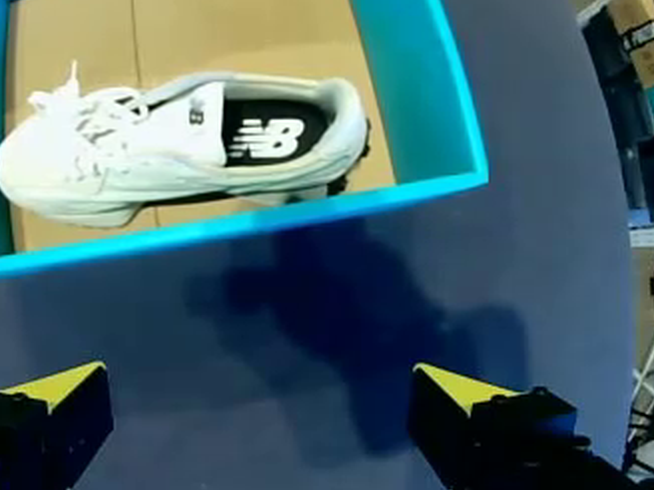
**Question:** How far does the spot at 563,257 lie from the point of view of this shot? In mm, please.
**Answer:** The spot at 563,257 sits about 408 mm away.

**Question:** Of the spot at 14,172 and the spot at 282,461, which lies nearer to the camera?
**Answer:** The spot at 14,172, by the look of it.

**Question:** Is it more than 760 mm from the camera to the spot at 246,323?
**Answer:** no

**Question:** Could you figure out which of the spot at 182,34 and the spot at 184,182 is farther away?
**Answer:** I'd go with the spot at 182,34.

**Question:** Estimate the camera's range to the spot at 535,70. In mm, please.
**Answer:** Estimated at 404 mm.

